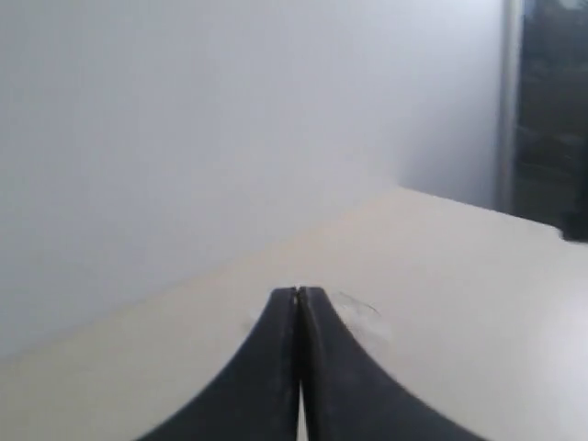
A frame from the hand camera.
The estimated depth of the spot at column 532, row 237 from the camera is 93.2 cm.
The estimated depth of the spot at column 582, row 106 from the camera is 296.2 cm.
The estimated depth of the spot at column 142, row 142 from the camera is 75.5 cm.
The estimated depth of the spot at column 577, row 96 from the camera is 289.7 cm.
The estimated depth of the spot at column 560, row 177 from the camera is 330.9 cm.
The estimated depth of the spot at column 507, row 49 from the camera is 144.0 cm.
